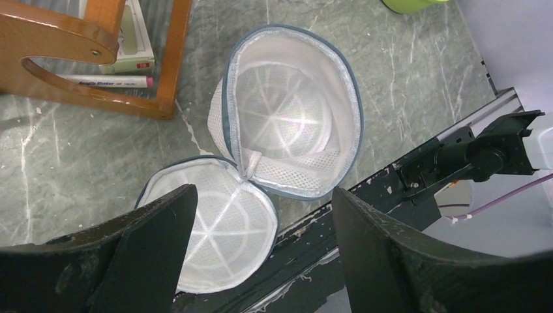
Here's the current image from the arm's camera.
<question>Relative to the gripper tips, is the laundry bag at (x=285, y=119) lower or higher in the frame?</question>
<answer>Higher.</answer>
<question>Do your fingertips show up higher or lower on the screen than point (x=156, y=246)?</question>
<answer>Higher.</answer>
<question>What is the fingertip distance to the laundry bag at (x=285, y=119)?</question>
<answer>About 10.1 inches.</answer>
